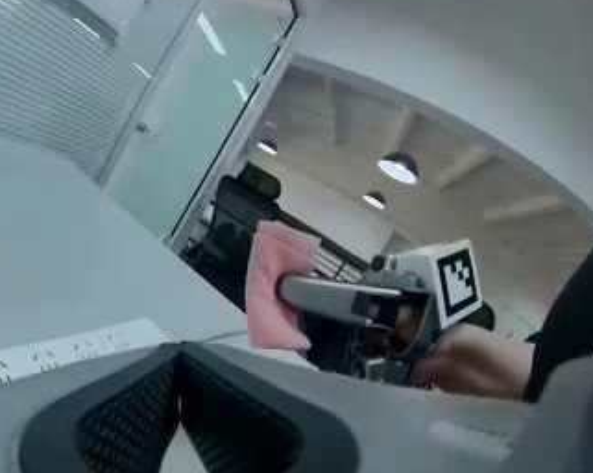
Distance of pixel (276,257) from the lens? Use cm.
24.5 centimeters.
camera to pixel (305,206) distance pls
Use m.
4.921 meters.
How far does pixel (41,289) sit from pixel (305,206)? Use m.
4.742 meters.
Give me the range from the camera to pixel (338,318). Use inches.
9.6 inches.
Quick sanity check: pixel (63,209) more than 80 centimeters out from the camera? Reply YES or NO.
NO.
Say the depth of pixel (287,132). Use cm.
486.4 centimeters.
